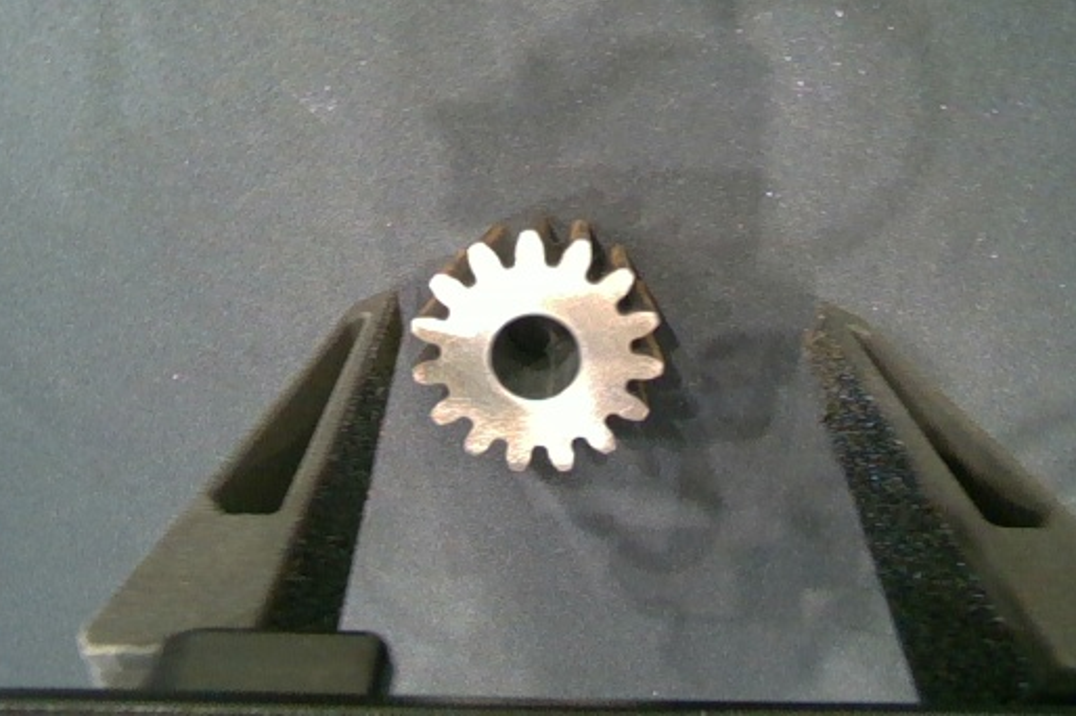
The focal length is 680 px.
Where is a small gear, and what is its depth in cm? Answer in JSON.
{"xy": [549, 352], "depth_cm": 12.8}
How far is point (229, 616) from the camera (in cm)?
6.5
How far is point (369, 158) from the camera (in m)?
0.13
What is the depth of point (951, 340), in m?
0.14
